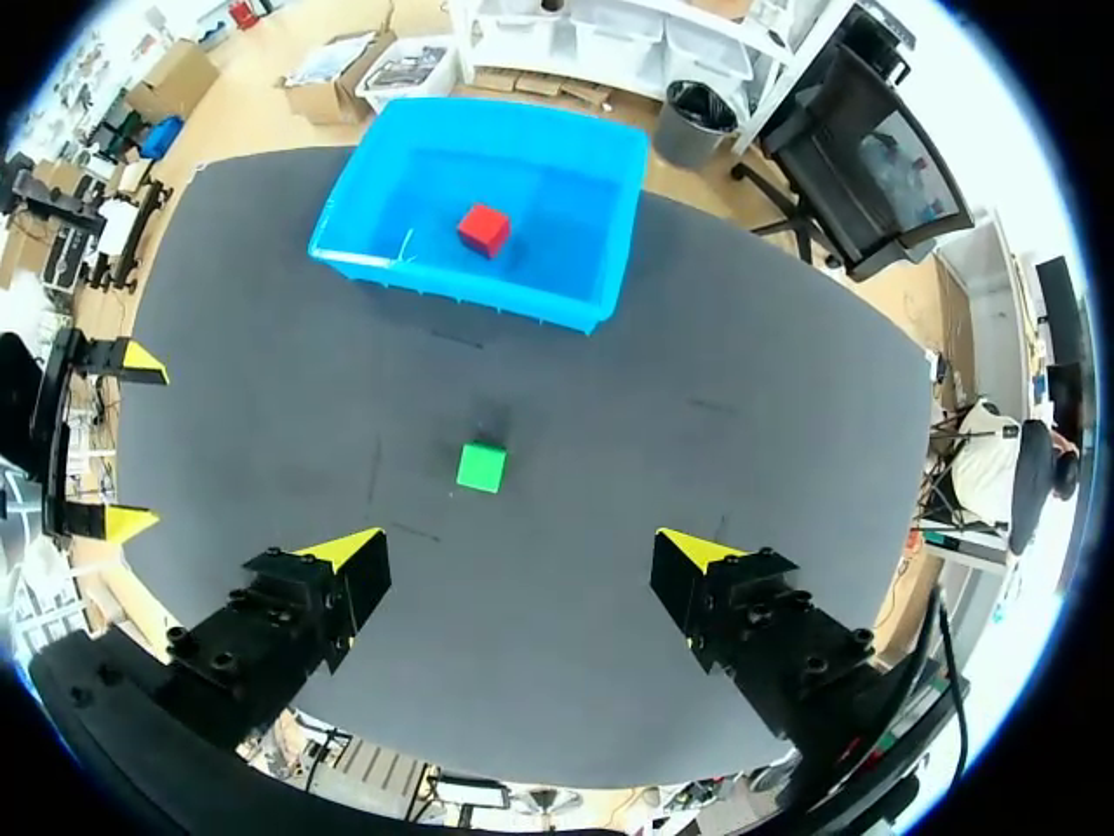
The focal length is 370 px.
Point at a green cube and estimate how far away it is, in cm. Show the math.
Pixel: (481, 460)
Edge pixels: (476, 488), (485, 445)
Span in the image = sqrt((485 - 476)^2 + (488 - 445)^2) = 44 px
Physical span: about 3.1 cm
Distance = focal length * physical span / span in the image = 370 * 3.1 / 44 = 26.1 cm
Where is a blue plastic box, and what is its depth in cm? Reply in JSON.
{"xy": [554, 169], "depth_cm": 28.5}
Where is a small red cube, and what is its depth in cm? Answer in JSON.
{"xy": [484, 227], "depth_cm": 25.3}
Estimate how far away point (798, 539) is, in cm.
27.7
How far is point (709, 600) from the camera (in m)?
0.073
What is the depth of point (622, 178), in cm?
27.6
